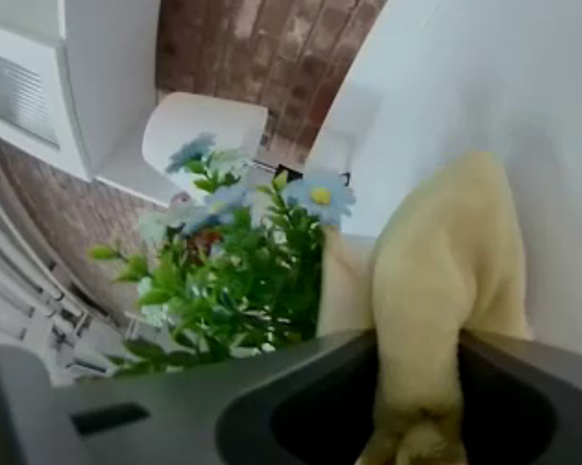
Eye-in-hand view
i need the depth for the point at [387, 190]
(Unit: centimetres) From where the picture was taken, the point at [387, 190] is about 32.6 centimetres away.
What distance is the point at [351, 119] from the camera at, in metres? The camera is separated from the point at [351, 119] by 0.576 metres.
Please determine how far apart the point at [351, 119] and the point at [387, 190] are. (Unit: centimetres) The segment joining the point at [351, 119] and the point at [387, 190] has a length of 31.9 centimetres.
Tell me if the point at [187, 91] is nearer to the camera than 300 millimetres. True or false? false
